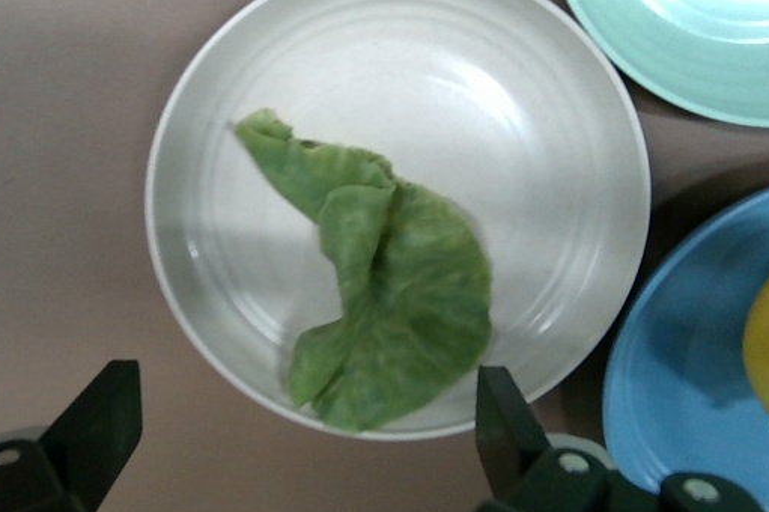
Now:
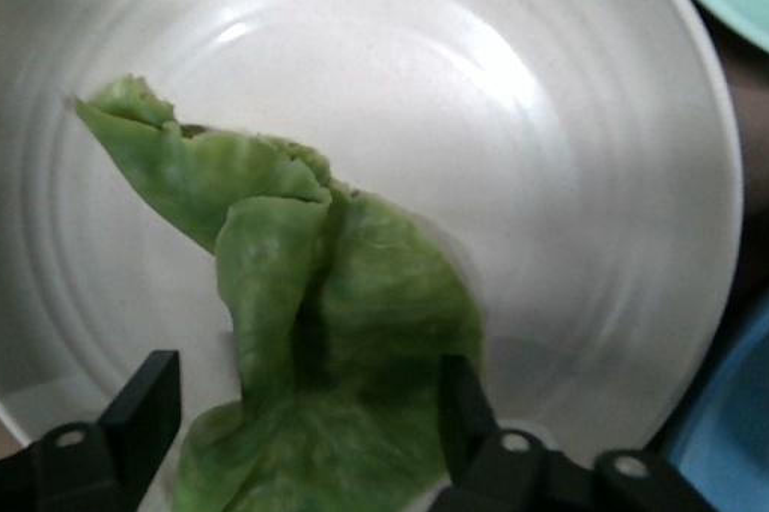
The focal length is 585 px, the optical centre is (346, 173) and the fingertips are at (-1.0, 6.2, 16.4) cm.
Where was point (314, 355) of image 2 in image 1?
[381, 289]
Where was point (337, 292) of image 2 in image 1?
[397, 247]
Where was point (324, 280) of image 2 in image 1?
[388, 240]
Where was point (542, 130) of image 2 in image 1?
[529, 143]
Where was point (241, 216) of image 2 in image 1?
[337, 197]
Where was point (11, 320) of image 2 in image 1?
[186, 265]
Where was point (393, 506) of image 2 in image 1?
[431, 394]
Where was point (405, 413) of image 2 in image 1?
[438, 332]
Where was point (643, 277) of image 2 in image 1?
[593, 241]
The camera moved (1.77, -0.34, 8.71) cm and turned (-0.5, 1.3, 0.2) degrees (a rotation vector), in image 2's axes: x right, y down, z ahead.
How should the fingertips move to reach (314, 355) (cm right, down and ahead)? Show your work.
Match in image 1: (381, 289)
Lens distortion: small
Corrected for the turn = (381, 289) rotated by (0.5, -1.3, -0.2) degrees = (368, 283)
Disparity in y = 283 - 355 = -72 px
Pixels from centre = 283 - 173 = 110 px
Depth = (focal length · move down - pixels from centre · move ahead) / disparity = (585 · (-0.34) - 110 · 8.71) / (-72) = (-198.9 - 958.1) / (-72) = -1157 / (-72) = 16.1 cm
Right of the camera = (x - centre x) · depth / focal length = (314 - 346) · 16.1 / 585 = -0.9 cm
Down from the camera = (y - centre y) · depth / focal length = (355 - 173) · 16.1 / 585 = 5.0 cm
From the fingertips = (right, down, depth) - fingertips = (-0.9, 5.0, 16.1) - (-1.0, 6.2, 16.4) = (0.1, -1.2, -0.3) cm
Between the fingers? maybe
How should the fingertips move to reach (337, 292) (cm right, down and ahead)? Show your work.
Match in image 1: (397, 247)
Lens distortion: small
Corrected for the turn = (397, 247) rotated by (0.5, -1.3, -0.2) degrees = (384, 242)
Disparity in y = 242 - 292 = -50 px
Pixels from centre = 242 - 173 = 69 px
Depth = (focal length · move down - pixels from centre · move ahead) / disparity = (585 · (-0.34) - 69 · 8.71) / (-50) = (-198.9 - 600.99) / (-50) = -799.89 / (-50) = 16.0 cm
Right of the camera = (x - centre x) · depth / focal length = (337 - 346) · 16.0 / 585 = -0.2 cm
Down from the camera = (y - centre y) · depth / focal length = (292 - 173) · 16.0 / 585 = 3.3 cm
From the fingertips = (right, down, depth) - fingertips = (-0.2, 3.3, 16.0) - (-1.0, 6.2, 16.4) = (0.8, -2.9, -0.4) cm
Between the fingers? no
